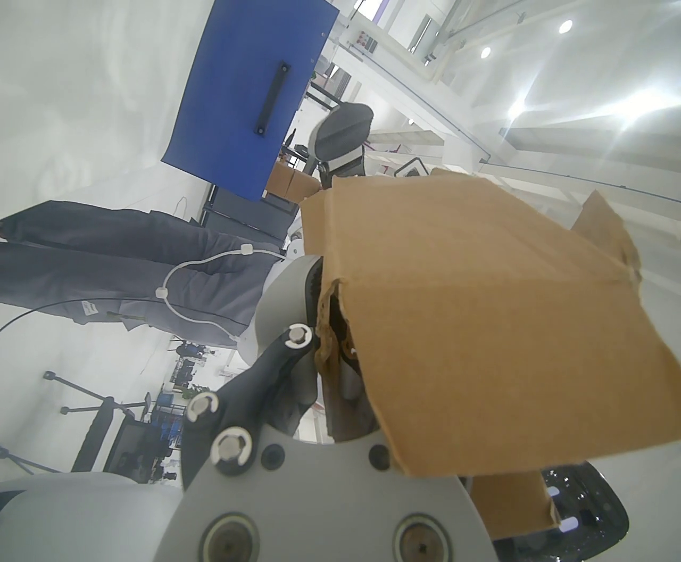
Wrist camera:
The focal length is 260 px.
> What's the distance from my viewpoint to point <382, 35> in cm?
The range from the camera to point <382, 35> is 437.0 centimeters.
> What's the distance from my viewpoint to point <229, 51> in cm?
The range from the camera to point <229, 51> is 42.9 centimeters.
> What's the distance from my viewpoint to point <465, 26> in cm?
The range from the camera to point <465, 26> is 447.3 centimeters.
